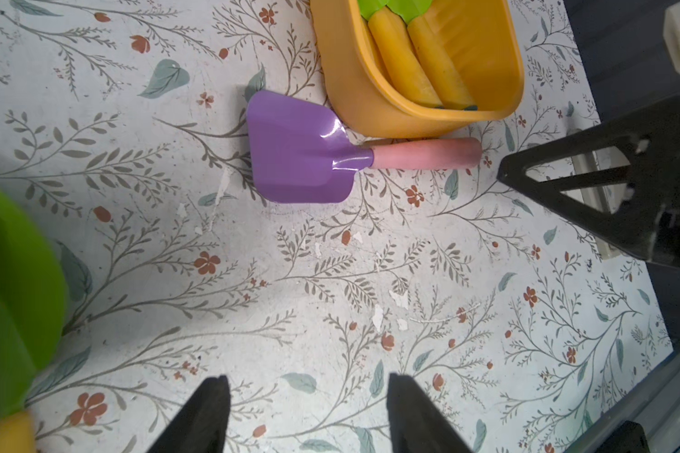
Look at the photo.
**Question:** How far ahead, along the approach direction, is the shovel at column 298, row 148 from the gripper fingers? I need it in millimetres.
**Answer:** Roughly 156mm.

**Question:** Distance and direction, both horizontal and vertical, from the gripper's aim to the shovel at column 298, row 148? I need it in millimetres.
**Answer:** Left: 3mm, up: 30mm.

